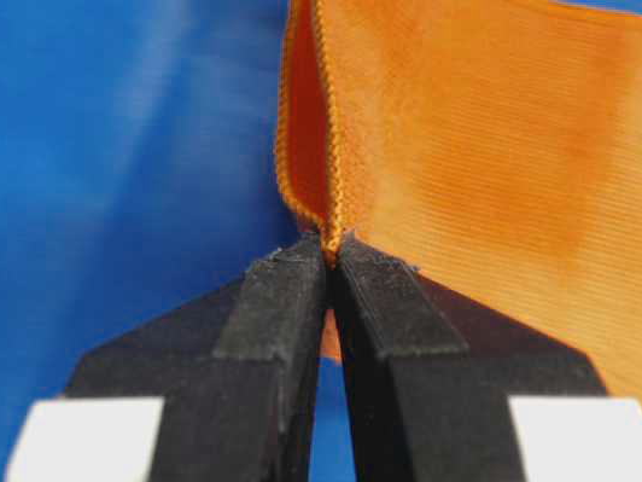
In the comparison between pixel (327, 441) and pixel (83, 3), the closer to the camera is pixel (327, 441).
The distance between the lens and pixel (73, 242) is twenty-four centimetres.
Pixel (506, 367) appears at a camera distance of eight centimetres.
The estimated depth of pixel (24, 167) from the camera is twenty-four centimetres.
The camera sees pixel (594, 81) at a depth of twenty-five centimetres.
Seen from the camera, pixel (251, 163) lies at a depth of twenty-five centimetres.
